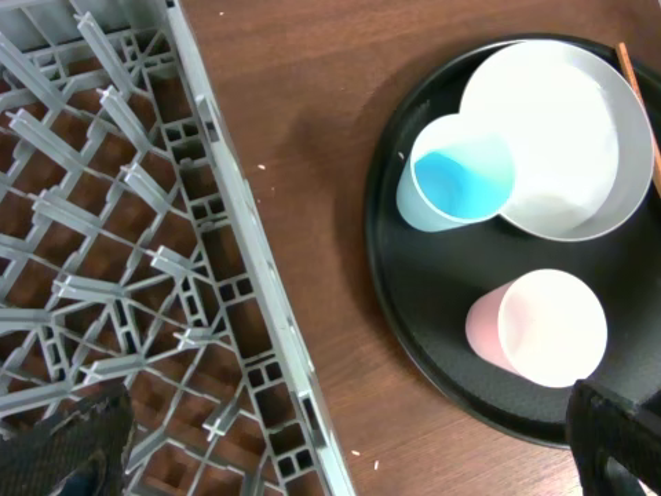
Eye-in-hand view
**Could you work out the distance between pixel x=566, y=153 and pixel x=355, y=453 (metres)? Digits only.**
0.323

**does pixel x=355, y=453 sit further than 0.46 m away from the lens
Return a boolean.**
false

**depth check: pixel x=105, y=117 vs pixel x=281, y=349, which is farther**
pixel x=105, y=117

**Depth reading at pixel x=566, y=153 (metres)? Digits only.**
0.403

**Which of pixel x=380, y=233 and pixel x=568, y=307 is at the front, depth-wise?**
pixel x=568, y=307

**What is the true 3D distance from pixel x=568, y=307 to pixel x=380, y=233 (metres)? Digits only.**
0.152

